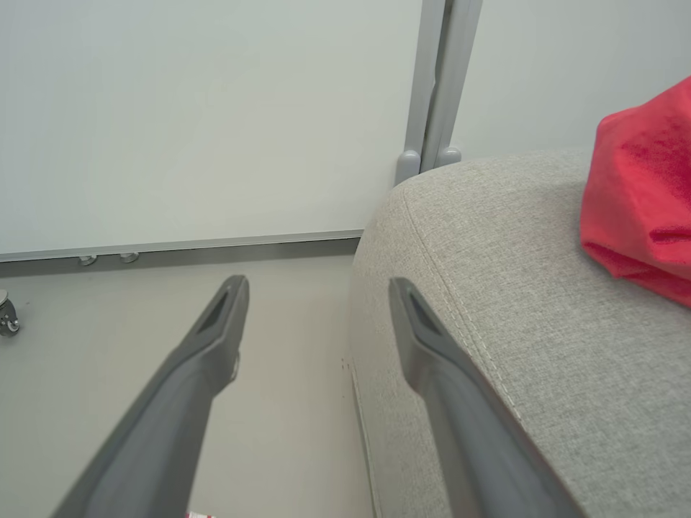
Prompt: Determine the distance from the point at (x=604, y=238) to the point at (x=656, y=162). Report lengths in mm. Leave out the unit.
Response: 43

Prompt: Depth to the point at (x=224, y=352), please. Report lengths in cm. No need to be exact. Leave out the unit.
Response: 8

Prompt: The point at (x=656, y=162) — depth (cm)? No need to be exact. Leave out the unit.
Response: 19

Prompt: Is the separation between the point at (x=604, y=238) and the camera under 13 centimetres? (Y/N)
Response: N.

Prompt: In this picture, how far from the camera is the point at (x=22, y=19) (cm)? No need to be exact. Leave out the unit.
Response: 39

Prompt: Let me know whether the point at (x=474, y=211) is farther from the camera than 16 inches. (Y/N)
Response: N.

